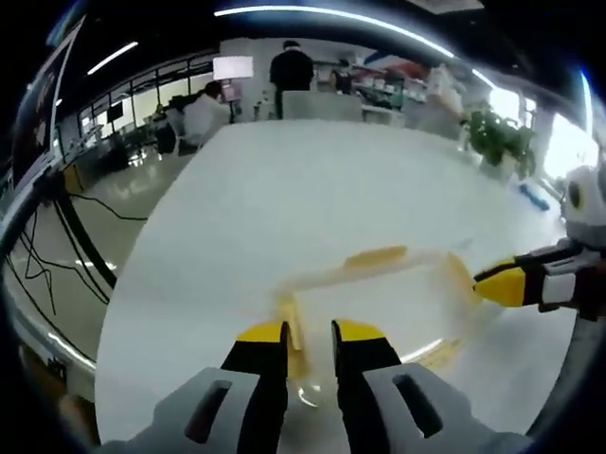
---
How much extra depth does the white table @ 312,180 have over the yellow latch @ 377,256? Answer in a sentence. The white table @ 312,180 is 13.1cm farther back.
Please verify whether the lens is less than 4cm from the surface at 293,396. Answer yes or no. No.
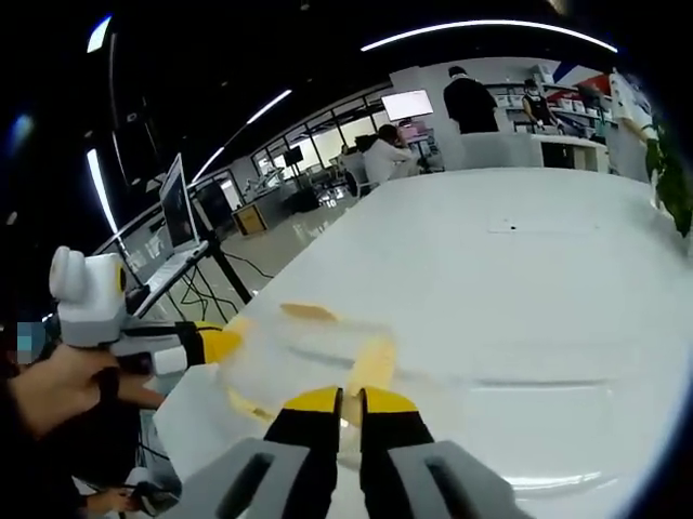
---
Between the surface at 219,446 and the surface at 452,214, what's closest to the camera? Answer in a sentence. The surface at 219,446 sits closer.
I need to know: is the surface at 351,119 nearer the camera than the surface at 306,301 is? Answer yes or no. No.
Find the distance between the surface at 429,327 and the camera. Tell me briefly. Maybe 24.6cm.
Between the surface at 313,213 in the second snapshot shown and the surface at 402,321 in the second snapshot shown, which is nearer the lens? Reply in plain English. Should be the surface at 402,321 in the second snapshot shown.
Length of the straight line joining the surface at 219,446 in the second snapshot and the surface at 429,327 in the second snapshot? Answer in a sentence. The distance is about 29.2cm.
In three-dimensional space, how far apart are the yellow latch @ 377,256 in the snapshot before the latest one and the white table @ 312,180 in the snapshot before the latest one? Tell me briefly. Around 18.1cm.
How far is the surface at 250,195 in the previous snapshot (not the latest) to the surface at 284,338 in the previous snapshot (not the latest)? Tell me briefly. Somewhere around 23.4cm.
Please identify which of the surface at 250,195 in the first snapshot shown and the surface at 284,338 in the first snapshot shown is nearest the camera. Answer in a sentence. The surface at 284,338 in the first snapshot shown is nearer.
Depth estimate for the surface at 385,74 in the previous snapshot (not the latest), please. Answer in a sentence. It's 343.1cm away.
